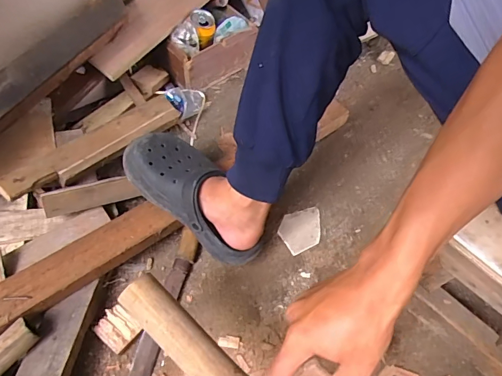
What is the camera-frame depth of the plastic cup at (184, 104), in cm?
85.6
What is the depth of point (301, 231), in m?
0.731
